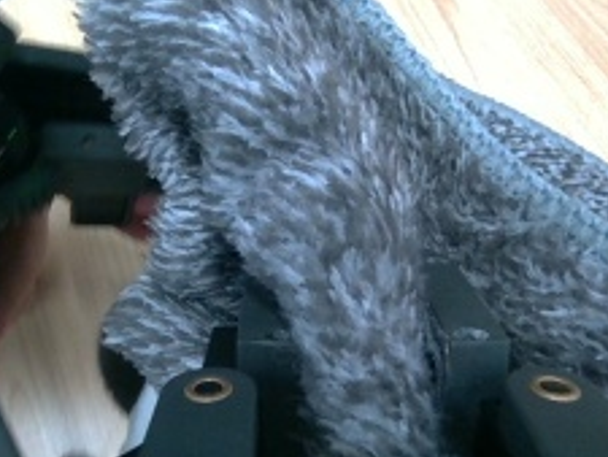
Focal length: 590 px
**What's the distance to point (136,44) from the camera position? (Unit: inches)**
3.8 inches

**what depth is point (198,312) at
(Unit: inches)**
3.9 inches

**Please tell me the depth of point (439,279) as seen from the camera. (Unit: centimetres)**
9.2 centimetres

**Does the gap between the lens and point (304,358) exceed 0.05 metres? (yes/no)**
yes

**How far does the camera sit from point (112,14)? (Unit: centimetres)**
9.7 centimetres

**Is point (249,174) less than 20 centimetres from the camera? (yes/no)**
yes

